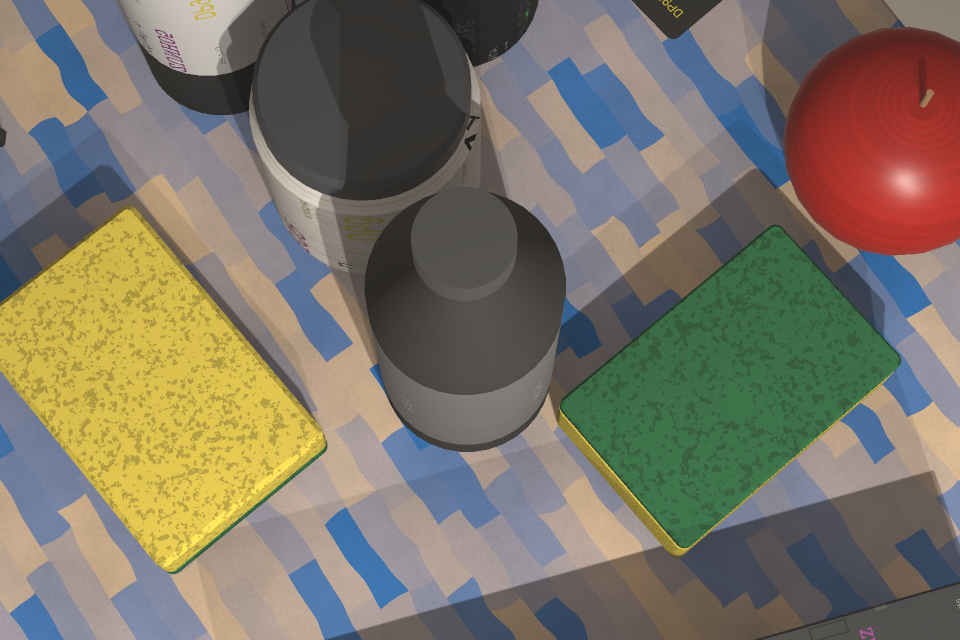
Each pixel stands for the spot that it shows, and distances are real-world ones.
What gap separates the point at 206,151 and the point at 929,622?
313 mm

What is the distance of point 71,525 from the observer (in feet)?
2.184

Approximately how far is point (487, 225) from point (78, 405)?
0.659 feet

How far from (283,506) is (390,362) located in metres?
0.109

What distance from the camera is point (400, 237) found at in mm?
557

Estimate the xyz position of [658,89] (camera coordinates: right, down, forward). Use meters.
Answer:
(0.068, -0.088, 0.708)

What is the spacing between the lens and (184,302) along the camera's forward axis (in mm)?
661

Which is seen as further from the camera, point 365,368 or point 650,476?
point 365,368

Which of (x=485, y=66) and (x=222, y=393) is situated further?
(x=485, y=66)

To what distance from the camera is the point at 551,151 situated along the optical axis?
70.2 cm

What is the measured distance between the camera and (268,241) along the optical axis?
2.272 ft

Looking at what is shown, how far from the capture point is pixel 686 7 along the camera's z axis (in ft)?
2.348

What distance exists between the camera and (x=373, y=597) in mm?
660

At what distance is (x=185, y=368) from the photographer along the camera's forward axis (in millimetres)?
655

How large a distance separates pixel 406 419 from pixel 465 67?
0.427 ft

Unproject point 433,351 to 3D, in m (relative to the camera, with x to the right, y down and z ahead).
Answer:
(-0.014, 0.009, 0.554)

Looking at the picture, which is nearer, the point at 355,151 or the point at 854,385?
the point at 355,151
